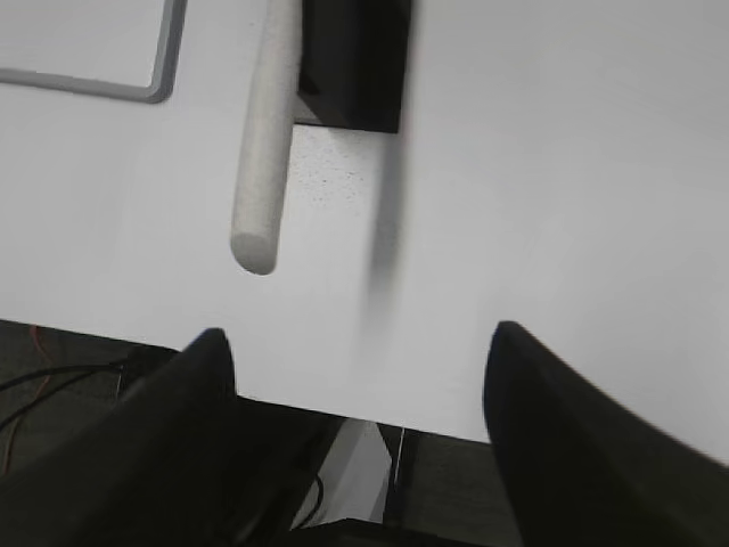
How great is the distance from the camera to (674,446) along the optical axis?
0.07 metres

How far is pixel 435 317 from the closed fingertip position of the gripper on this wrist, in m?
0.24

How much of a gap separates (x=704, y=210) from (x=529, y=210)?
10.1cm

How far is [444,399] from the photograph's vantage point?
35.6 cm

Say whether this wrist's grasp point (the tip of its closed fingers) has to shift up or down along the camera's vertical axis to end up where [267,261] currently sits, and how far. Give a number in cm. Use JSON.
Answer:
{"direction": "up", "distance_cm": 2.2}

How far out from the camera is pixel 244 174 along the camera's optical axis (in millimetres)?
220

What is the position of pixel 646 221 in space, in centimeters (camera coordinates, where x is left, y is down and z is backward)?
(-16.9, -1.9, -34.1)

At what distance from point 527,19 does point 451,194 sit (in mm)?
118

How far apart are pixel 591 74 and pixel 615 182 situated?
0.224 ft

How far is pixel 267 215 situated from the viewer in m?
0.22

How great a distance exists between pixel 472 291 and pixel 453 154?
0.09 meters

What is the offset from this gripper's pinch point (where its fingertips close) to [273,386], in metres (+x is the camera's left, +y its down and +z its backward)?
(0.060, 0.064, -0.249)

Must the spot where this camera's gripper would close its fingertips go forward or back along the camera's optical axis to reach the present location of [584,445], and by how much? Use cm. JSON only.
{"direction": "back", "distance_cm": 4.6}

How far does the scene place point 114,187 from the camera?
38.7cm

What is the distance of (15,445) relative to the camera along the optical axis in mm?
1307

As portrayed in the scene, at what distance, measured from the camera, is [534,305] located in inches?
13.75

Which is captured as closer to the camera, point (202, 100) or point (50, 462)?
point (50, 462)

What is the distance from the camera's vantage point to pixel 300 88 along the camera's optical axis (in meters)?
0.28

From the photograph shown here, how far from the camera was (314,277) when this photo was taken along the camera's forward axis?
14.48 inches

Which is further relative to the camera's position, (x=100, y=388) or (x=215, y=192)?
(x=100, y=388)

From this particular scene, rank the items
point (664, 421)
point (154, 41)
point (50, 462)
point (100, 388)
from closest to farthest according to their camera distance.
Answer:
point (50, 462) → point (664, 421) → point (154, 41) → point (100, 388)

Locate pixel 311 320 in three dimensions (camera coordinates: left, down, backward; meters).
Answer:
(0.036, 0.045, -0.368)

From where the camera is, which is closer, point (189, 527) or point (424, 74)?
point (189, 527)

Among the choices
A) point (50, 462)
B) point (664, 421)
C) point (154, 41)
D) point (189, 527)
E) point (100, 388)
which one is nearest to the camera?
point (50, 462)

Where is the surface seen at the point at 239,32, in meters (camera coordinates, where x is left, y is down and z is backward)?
(0.085, -0.147, -0.377)

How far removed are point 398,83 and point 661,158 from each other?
0.17 metres

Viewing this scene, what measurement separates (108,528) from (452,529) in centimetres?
123.0
